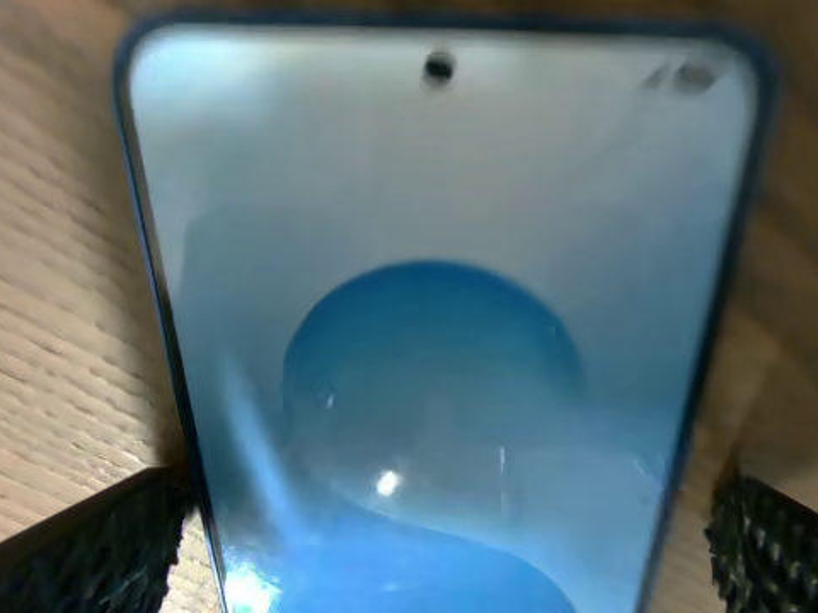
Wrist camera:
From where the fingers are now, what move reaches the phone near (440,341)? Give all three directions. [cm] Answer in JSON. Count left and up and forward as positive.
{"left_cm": 0.0, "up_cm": 3.4, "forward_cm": -0.4}
